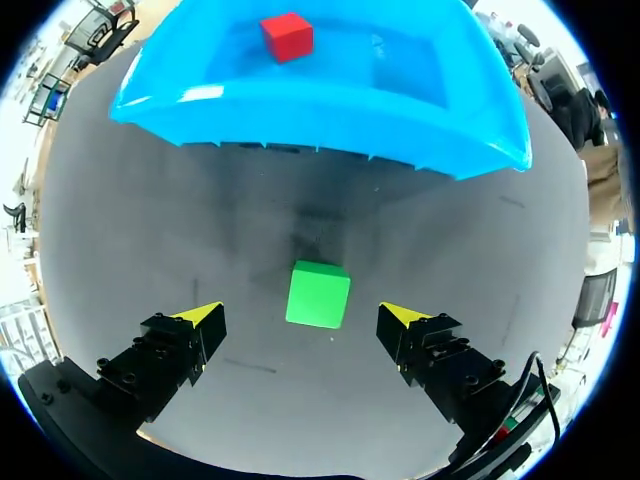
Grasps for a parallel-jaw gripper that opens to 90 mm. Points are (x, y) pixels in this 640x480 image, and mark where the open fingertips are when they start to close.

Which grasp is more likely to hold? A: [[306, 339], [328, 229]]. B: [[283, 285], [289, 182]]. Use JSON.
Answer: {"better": "A", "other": "finger_hits_object"}

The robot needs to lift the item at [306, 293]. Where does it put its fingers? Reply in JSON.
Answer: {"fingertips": [[275, 280], [359, 294]]}

